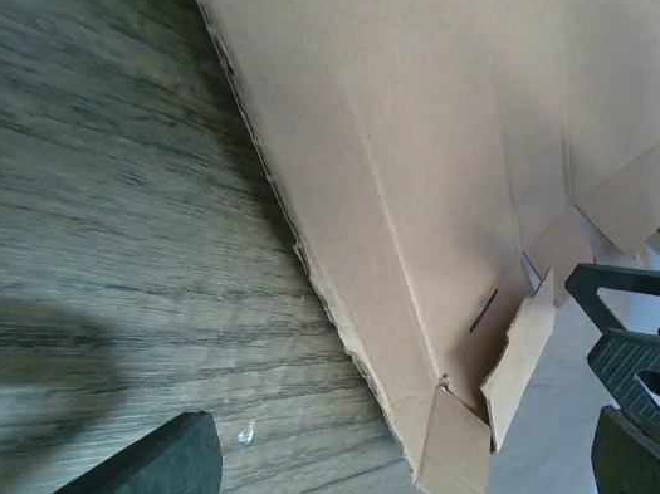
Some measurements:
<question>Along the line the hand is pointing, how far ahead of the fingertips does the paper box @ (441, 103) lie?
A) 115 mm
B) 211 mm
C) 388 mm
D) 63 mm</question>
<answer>A) 115 mm</answer>
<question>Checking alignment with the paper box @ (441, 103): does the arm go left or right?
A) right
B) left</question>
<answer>A) right</answer>
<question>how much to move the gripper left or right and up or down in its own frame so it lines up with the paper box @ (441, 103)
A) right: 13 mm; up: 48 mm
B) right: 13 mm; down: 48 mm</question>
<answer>A) right: 13 mm; up: 48 mm</answer>
